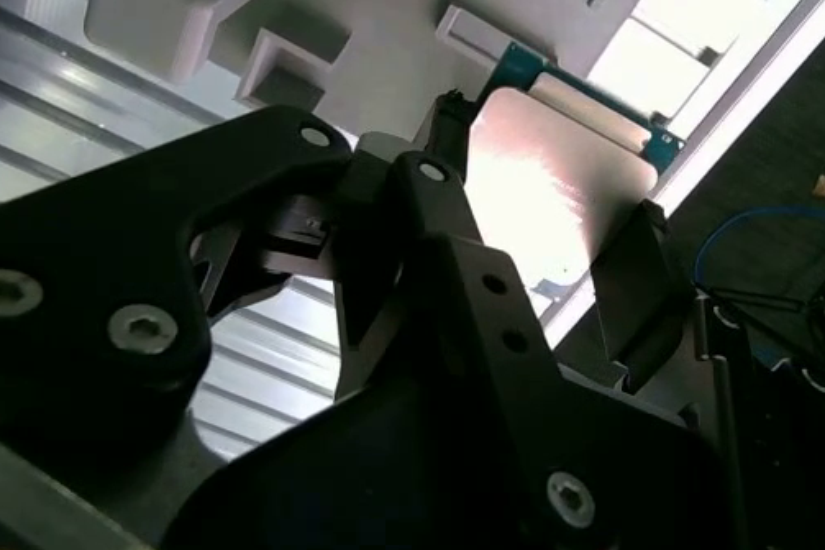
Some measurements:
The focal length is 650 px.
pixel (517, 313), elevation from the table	0.242m.
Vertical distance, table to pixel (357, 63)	0.000m.
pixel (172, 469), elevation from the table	0.268m.
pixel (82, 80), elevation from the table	0.000m.
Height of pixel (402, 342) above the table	0.239m.
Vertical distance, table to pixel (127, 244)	0.249m.
